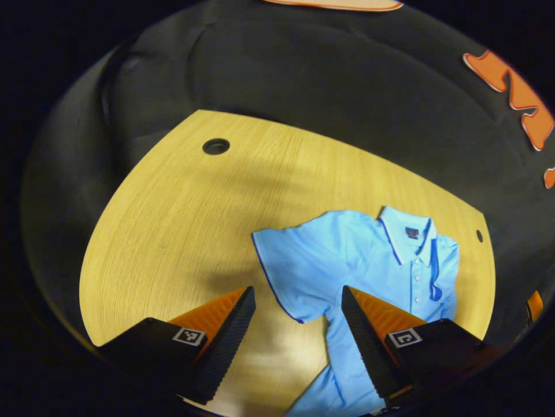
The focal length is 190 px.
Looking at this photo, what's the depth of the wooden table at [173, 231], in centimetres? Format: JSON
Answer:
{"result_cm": 24.6}
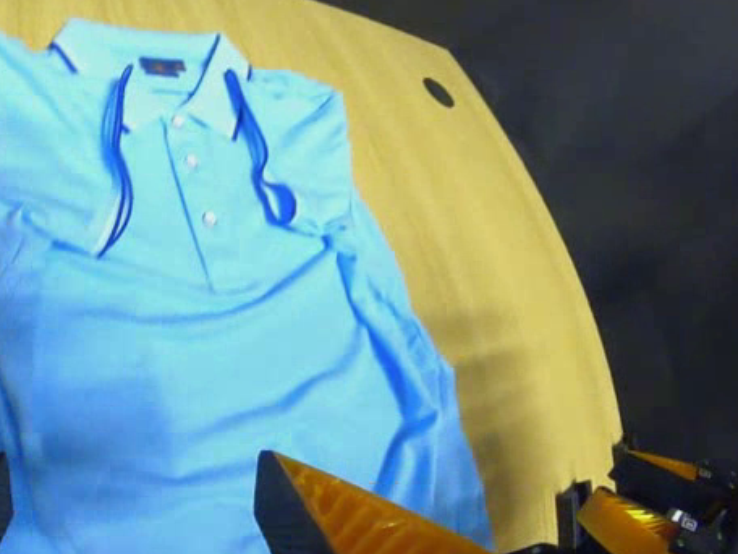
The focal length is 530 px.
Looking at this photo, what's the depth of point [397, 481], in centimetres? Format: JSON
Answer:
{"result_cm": 32.8}
